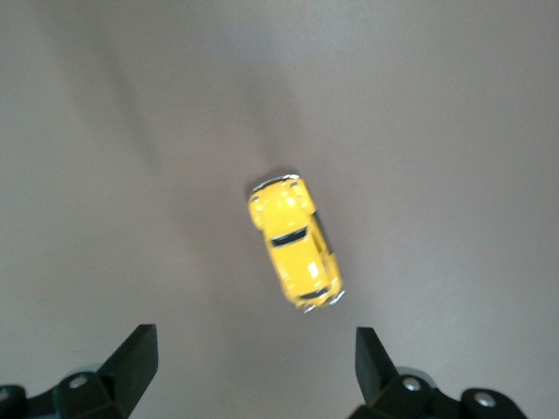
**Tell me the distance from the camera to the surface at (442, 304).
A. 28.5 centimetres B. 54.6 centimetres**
A

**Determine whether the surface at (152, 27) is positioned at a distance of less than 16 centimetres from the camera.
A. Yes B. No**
B

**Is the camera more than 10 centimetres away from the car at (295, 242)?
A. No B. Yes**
B

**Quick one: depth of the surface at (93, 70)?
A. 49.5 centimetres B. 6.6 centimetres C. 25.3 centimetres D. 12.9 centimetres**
C

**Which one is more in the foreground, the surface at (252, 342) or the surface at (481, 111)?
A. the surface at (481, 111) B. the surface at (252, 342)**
A

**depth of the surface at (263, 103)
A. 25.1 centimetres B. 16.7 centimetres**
A

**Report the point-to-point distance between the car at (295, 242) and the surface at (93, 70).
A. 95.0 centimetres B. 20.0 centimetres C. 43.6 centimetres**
B

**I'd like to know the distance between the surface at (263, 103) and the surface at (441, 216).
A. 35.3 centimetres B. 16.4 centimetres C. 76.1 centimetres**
B

